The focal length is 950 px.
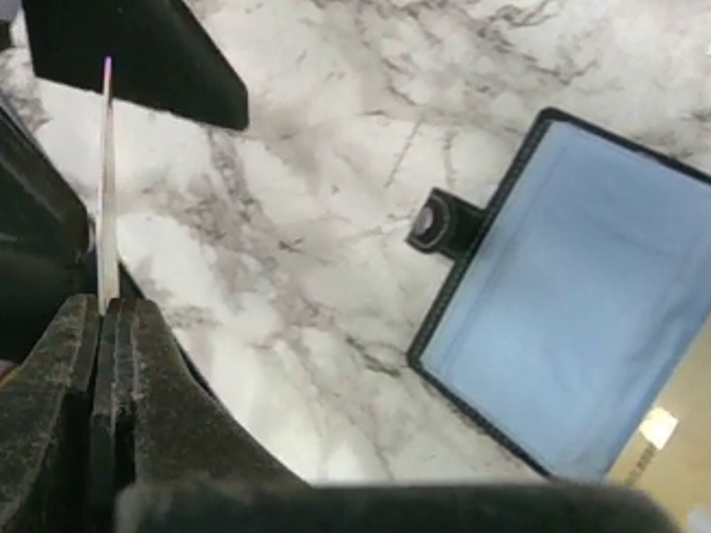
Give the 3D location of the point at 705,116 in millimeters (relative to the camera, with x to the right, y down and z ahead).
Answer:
(102, -46, 307)

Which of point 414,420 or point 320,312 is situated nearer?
point 414,420

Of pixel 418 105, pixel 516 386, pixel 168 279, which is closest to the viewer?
pixel 516 386

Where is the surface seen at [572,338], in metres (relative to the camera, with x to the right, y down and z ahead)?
(0.064, 0.021, 0.310)

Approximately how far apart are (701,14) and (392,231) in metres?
0.130

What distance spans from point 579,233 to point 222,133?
20.6cm

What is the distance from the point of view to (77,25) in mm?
241

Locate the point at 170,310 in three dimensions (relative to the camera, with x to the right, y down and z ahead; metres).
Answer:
(-0.092, 0.022, 0.464)

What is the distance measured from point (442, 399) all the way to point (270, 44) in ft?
0.643

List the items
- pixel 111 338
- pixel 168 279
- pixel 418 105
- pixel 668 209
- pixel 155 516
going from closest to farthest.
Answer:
pixel 155 516
pixel 111 338
pixel 668 209
pixel 418 105
pixel 168 279

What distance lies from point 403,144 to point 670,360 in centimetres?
13.7

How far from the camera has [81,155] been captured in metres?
0.551

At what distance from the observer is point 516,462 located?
0.327m

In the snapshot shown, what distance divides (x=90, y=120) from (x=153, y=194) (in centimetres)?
9.5

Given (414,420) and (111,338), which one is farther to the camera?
(414,420)

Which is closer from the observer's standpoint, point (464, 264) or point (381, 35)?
point (464, 264)

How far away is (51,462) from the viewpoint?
0.079m

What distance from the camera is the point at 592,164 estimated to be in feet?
1.036

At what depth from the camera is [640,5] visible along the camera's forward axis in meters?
0.327

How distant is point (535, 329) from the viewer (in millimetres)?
318

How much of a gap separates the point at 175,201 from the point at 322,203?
10.6 centimetres

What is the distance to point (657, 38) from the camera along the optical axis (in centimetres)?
32.2

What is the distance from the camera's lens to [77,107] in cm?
56.8
